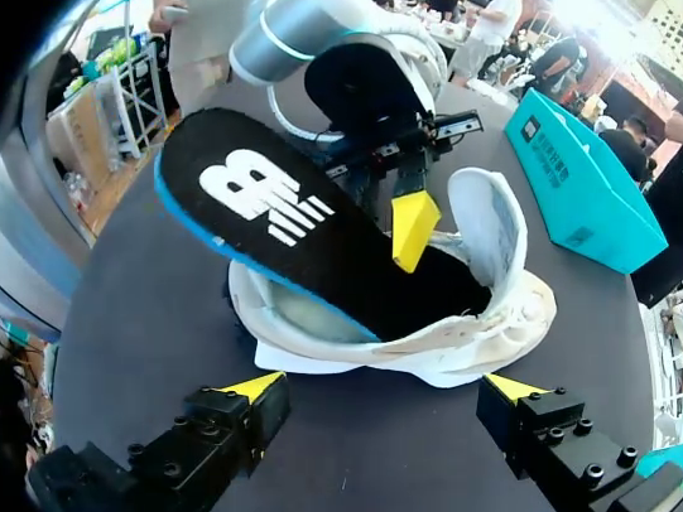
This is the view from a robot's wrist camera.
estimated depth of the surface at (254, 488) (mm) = 141
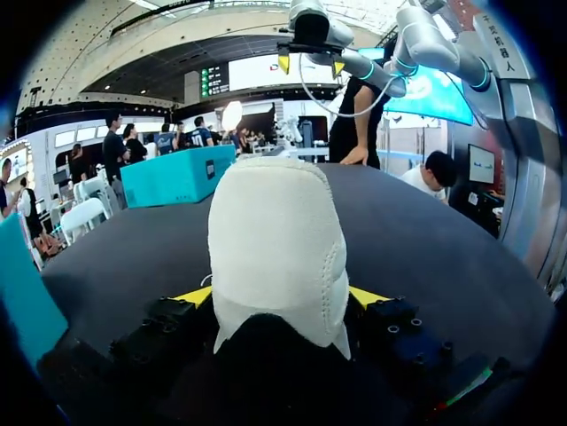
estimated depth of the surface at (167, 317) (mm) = 58
